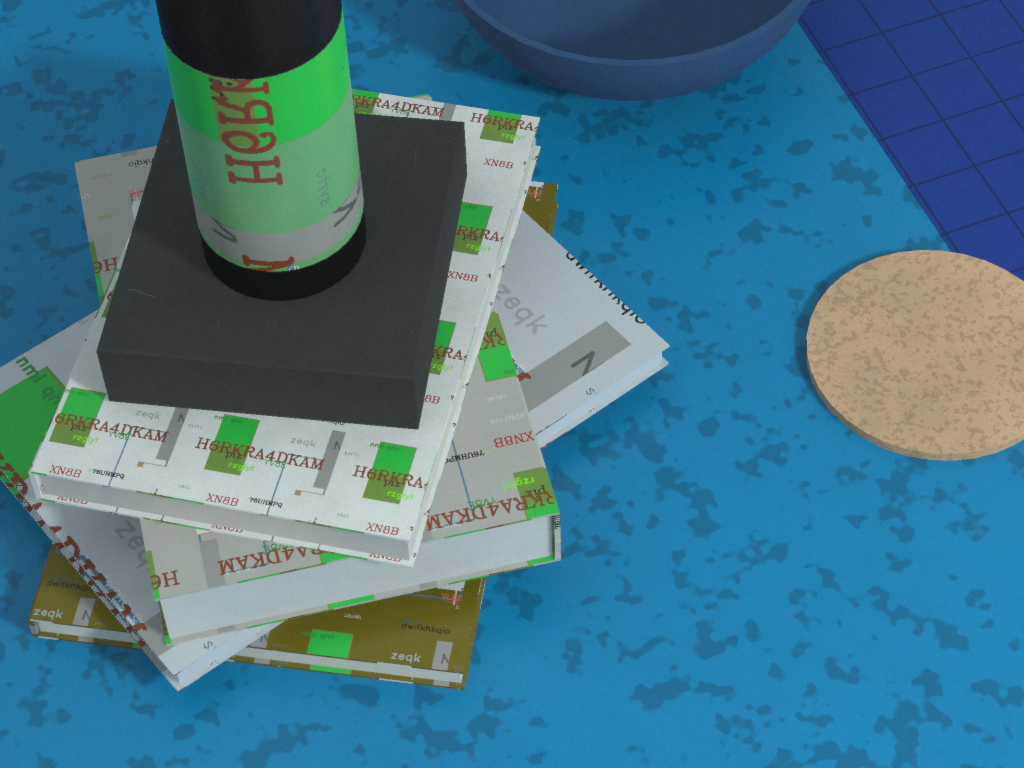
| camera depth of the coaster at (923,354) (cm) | 89.8 |
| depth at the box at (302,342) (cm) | 79.2 |
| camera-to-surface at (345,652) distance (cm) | 82.0 |
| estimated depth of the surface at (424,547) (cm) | 80.4 |
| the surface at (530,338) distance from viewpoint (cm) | 88.4 |
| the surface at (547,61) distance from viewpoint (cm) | 93.1 |
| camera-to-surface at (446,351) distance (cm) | 82.4 |
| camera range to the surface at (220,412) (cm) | 81.1 |
